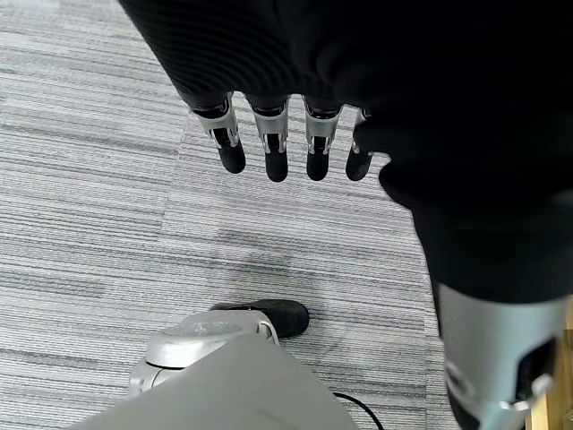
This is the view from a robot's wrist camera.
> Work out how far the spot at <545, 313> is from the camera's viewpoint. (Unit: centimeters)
Roughly 6.1 centimeters.
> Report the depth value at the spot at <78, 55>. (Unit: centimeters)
Roughly 61.4 centimeters.
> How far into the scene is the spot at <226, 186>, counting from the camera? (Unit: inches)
Roughly 22.7 inches.
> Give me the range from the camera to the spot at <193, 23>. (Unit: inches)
Roughly 2.7 inches.
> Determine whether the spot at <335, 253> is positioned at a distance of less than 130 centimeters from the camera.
Yep.
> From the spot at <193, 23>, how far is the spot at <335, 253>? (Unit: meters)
Roughly 0.522 meters.
